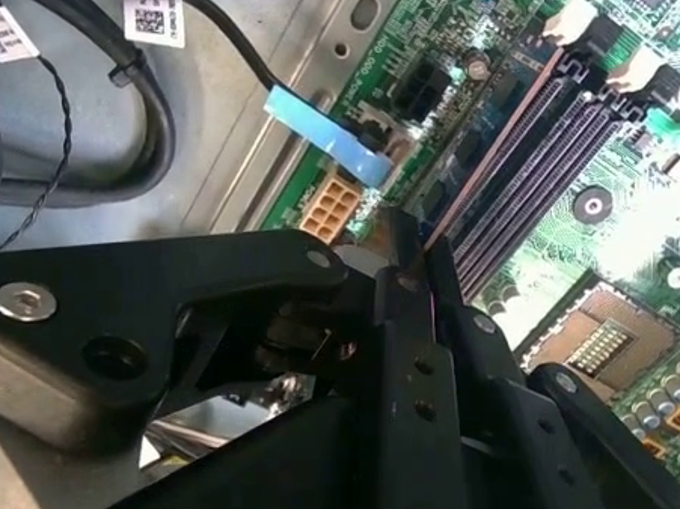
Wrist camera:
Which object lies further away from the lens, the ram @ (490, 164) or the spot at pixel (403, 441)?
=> The ram @ (490, 164) is deeper.
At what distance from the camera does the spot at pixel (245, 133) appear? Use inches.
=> Estimated at 7.2 inches.
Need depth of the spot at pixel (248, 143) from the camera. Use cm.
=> About 18.3 centimetres from the camera.
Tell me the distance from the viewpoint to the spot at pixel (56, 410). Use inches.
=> Roughly 2.6 inches.
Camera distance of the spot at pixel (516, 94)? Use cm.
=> 15.4 centimetres or so.
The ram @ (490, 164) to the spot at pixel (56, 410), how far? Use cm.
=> 12.9 centimetres
